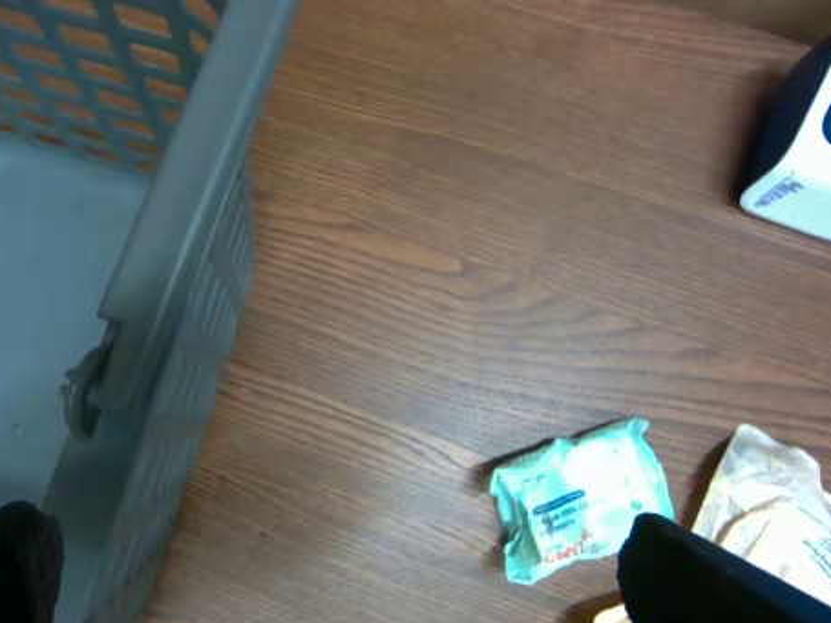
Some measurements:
> Relative to my gripper, is the packet located at (574, 490) on the left or the right?
Right, judging by the image.
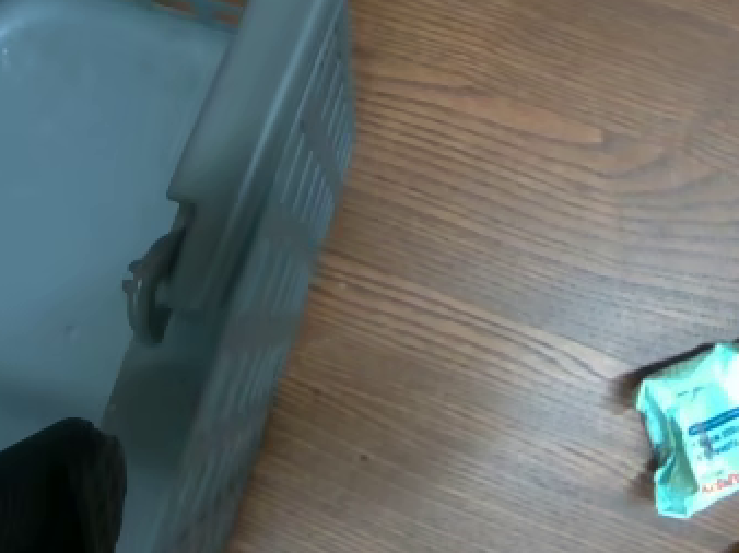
> Relative to my gripper, is the packet located at (737, 405) on the left or the right?
Right, judging by the image.
